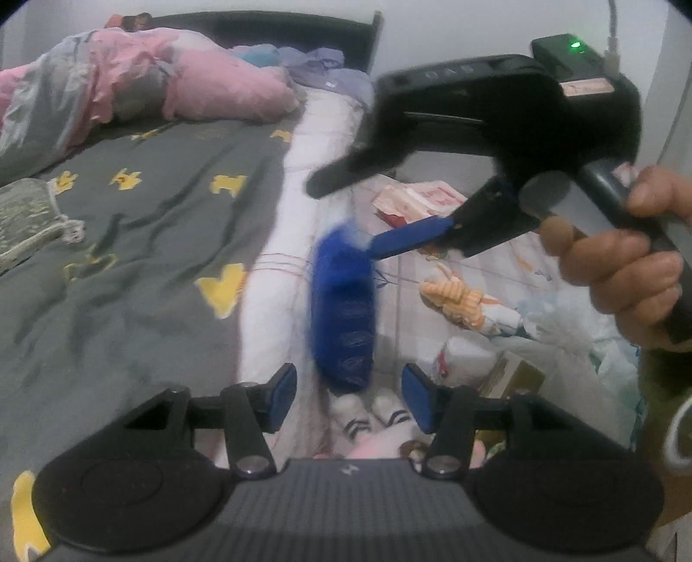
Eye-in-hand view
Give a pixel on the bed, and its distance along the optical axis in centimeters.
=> (143, 242), 29.8 centimetres
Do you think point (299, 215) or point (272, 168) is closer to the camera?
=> point (299, 215)
